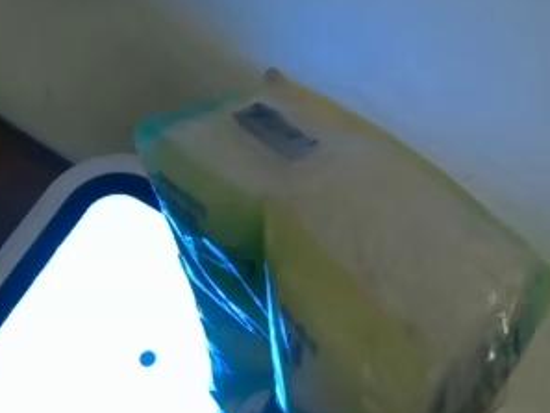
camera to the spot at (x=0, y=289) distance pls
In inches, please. 6.8in.
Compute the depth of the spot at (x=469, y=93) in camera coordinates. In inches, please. 6.0in.
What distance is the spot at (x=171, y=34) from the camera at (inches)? 7.7in.
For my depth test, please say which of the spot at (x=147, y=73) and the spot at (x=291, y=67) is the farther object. The spot at (x=147, y=73).
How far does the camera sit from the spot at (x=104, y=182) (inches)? 7.2in.
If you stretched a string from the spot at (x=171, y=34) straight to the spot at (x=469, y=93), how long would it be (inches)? 3.8in.
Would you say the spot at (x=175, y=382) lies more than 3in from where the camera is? Yes.
